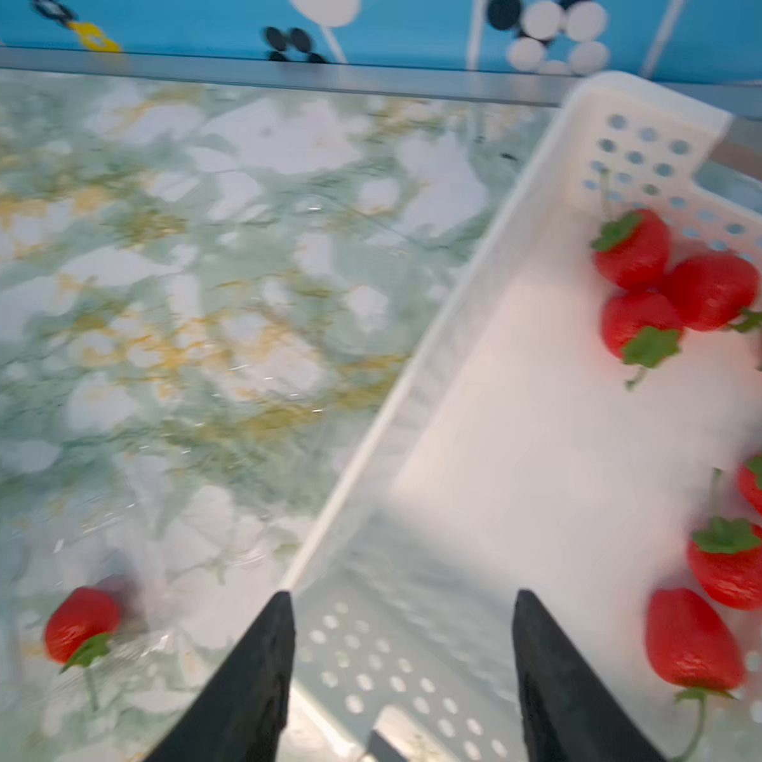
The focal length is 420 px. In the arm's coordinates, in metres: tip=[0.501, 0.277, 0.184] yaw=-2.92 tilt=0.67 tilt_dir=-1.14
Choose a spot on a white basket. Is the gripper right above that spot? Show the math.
White basket: at (517, 409)
Spot straight below the gripper: (437, 519)
Error right in the image: about 0.049 m
Error up in the image: about 0.061 m
Image right, in the arm's axes = (cos(yaw), sin(yaw)) = (cos(-2.92), sin(-2.92)) = (-0.976, -0.220)
Image up, in the arm's axes = (-sin(yaw), cos(yaw)) = (0.220, -0.976)
Move = error right * image right + error up * image up = 0.049 * (-0.976, -0.220) + 0.061 * (0.220, -0.976) = (-0.034, -0.070) m
Goal = tip + move = (0.501, 0.277) + (-0.034, -0.070) = (0.467, 0.207) m
Distance to move = sqrt((-0.034)^2 + (-0.070)^2) = 0.078 m
Lined up (within 0.02 m)? 0.078 >= 0.02, so no
